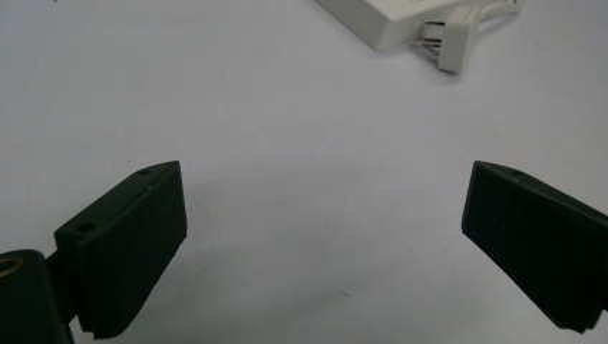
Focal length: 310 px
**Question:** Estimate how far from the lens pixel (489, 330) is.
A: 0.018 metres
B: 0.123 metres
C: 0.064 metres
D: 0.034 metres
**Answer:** B: 0.123 metres

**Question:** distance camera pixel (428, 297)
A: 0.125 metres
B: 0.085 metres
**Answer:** A: 0.125 metres

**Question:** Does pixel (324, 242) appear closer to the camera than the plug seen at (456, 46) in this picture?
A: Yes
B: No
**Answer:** A: Yes

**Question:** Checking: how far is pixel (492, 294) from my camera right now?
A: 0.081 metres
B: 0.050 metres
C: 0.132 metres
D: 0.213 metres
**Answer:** C: 0.132 metres

